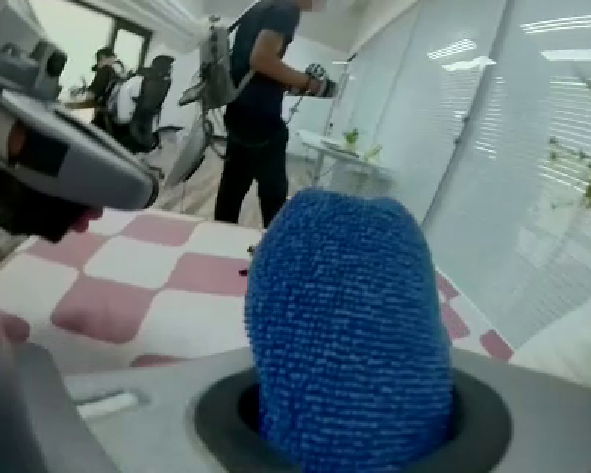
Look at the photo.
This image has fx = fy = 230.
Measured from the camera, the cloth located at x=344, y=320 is 57 mm away.
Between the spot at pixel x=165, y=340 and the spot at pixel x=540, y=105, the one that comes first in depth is the spot at pixel x=165, y=340.
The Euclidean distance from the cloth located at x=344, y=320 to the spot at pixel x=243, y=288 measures 192 mm.
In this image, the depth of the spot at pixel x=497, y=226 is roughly 575 mm.
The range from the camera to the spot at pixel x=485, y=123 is 642 mm.
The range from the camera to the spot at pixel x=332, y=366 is 54 mm.
